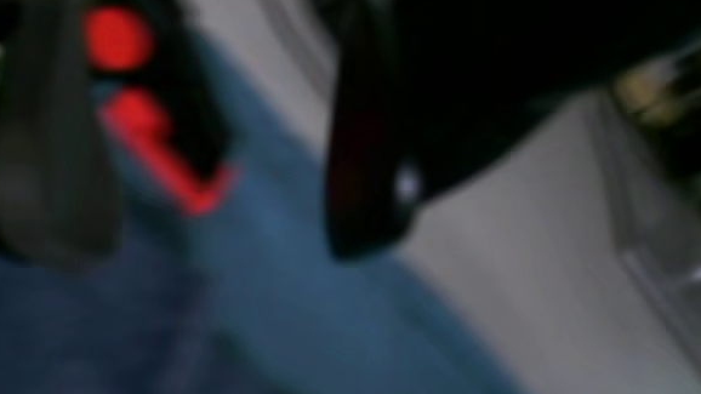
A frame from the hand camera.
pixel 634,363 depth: 0.580 metres
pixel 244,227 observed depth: 0.261 metres
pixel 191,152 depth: 0.218 metres
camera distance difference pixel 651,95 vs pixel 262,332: 0.825 metres
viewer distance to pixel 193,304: 0.219 metres
